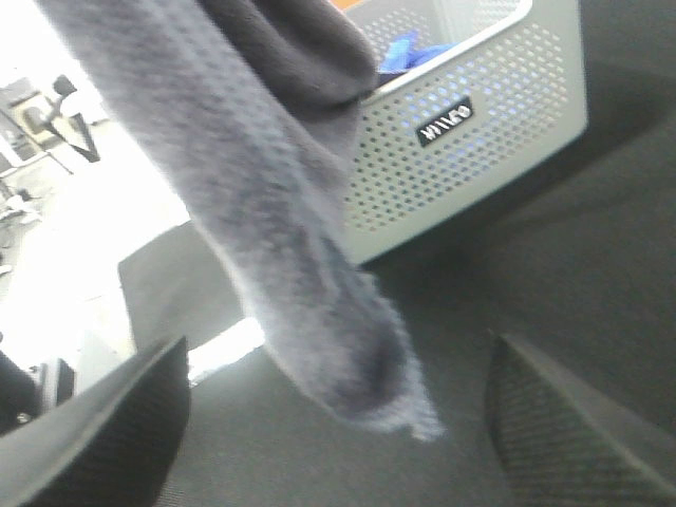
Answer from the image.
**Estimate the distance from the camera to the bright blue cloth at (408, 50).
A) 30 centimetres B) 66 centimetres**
B) 66 centimetres

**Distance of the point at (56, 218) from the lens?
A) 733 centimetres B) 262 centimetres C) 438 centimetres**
B) 262 centimetres

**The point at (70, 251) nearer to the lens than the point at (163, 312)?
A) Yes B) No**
B) No

